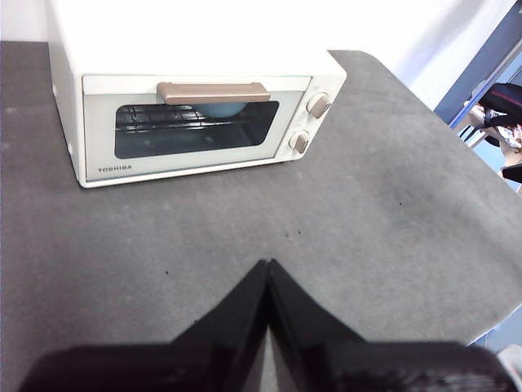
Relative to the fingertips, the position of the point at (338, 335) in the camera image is lower.
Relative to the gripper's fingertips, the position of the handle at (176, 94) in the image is higher.
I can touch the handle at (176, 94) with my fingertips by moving 3.8 in left, 1.4 in up and 11.4 in forward.
